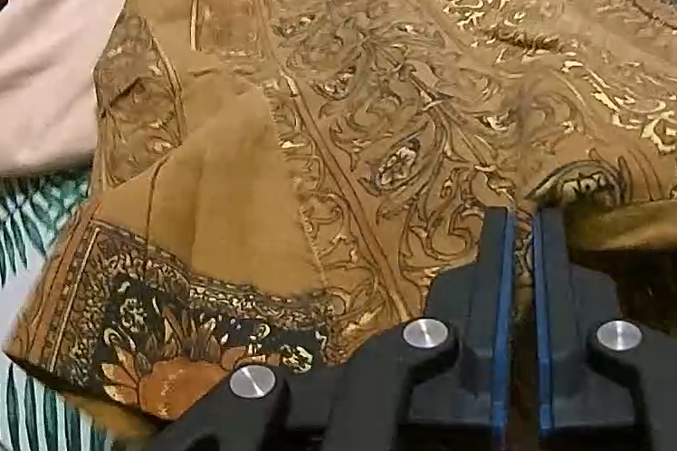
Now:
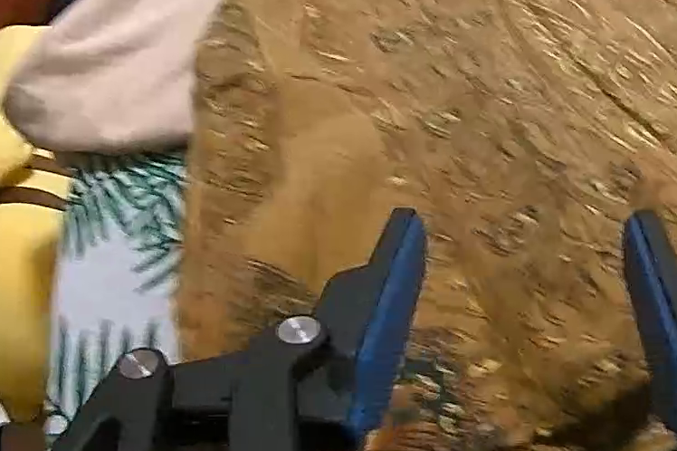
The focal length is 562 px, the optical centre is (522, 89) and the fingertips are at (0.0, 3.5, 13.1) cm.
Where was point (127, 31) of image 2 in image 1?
[35, 50]
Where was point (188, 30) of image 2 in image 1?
[94, 43]
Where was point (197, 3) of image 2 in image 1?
[102, 14]
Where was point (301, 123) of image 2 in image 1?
[201, 115]
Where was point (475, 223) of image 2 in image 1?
[359, 171]
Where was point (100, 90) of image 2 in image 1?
[12, 113]
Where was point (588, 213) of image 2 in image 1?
[477, 141]
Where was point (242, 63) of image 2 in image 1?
[142, 69]
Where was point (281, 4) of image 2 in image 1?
[180, 9]
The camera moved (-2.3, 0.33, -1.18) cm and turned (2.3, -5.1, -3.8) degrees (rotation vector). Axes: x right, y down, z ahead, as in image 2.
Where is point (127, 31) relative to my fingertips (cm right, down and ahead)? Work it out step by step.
In image 1: (35, 50)
Lens distortion: too large to triangulate
Estimated depth ≈ 24.8 cm
Right of the camera ≈ -21.4 cm
Down from the camera ≈ -3.2 cm
From the fingertips = (right, down, depth) − fingertips = (-21.4, -3.2, 24.8) − (0.0, 3.5, 13.1) = (-21.4, -6.7, 11.7) cm
Between the fingers? no
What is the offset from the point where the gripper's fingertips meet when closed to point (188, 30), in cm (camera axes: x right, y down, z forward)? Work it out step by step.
In image 1: (94, 43)
Lens distortion: too large to triangulate
Estimated depth ≈ 26.9 cm
Right of the camera ≈ -18.4 cm
Down from the camera ≈ -3.3 cm
From the fingertips = (right, down, depth) − fingertips = (-18.4, -3.3, 26.9) − (0.0, 3.5, 13.1) = (-18.4, -6.8, 13.8) cm
Between the fingers? no
